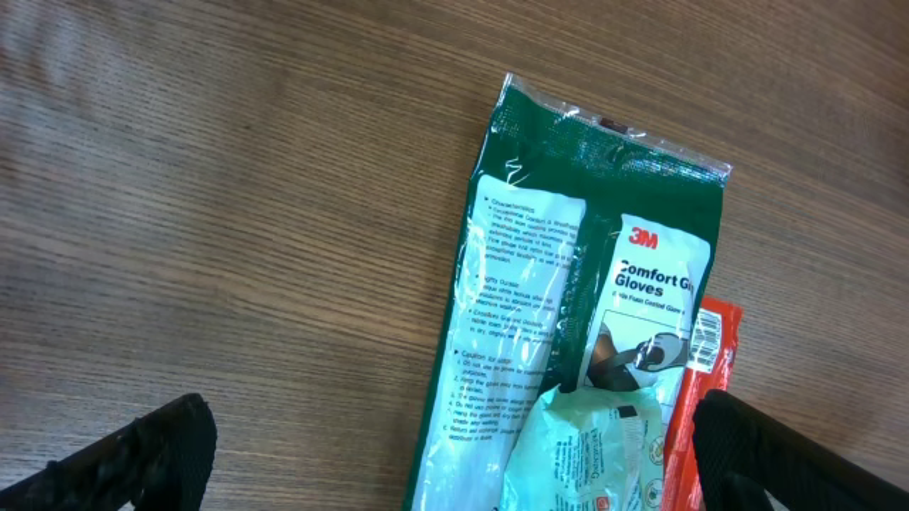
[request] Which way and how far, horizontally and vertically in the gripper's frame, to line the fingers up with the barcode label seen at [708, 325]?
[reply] It's 130mm to the right and 65mm down.
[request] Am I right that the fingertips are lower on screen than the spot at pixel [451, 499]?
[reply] No.
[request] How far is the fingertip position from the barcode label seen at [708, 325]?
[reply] That's about 194mm.
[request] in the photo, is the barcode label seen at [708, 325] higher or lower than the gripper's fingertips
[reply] The barcode label seen at [708, 325] is higher in the photo.
